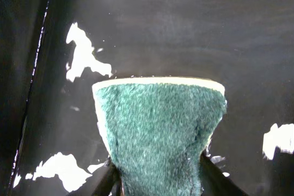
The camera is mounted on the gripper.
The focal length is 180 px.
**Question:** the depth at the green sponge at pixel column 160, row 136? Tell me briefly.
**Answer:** Depth: 74 mm.

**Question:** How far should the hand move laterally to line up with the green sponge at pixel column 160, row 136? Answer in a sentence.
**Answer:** It comes to 1 mm right.

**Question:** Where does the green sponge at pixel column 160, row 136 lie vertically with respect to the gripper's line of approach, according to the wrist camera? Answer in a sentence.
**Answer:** That's 25 mm up, gripper frame.

